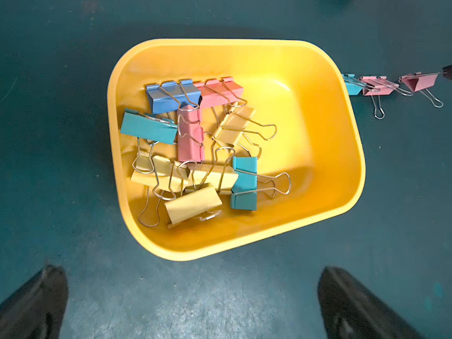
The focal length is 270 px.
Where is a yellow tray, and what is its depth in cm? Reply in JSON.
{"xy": [289, 77], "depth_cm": 31.7}
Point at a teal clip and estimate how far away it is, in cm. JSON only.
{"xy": [142, 125], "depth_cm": 24.1}
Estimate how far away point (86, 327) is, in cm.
21.7
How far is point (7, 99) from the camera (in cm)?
23.1
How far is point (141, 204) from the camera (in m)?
0.246
